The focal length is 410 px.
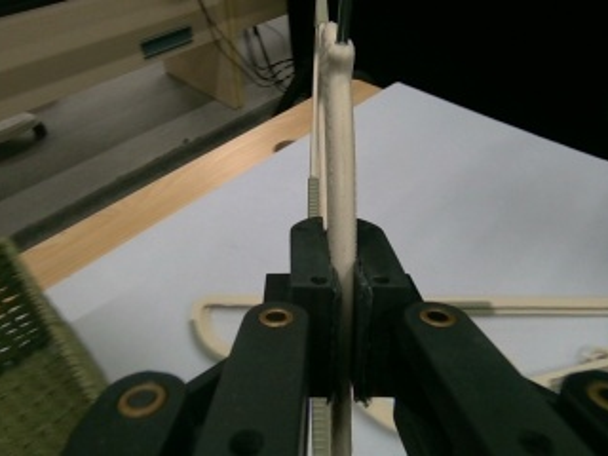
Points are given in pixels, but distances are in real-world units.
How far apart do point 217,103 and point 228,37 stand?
0.328 meters

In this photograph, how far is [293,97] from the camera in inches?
64.70

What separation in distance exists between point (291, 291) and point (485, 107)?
1.130m

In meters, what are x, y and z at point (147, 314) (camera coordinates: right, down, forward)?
(-0.153, 0.084, 0.396)

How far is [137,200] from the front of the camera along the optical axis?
54.0 cm

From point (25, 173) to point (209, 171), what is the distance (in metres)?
1.308

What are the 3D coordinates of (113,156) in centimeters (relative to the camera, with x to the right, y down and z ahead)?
(-74.6, -27.9, 158.1)

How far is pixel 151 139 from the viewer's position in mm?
1664

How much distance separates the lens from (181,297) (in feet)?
1.348

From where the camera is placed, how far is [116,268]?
435 mm

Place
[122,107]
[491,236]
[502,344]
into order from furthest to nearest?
1. [122,107]
2. [491,236]
3. [502,344]

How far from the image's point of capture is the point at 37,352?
1.180 ft

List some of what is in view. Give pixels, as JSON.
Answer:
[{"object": "hanger", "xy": [339, 143]}]

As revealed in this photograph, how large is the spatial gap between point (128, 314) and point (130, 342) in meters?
0.033

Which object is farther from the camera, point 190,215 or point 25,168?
point 25,168

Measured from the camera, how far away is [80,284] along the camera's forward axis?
422 millimetres

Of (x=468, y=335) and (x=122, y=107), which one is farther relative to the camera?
(x=122, y=107)

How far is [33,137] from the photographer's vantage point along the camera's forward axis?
5.510 ft
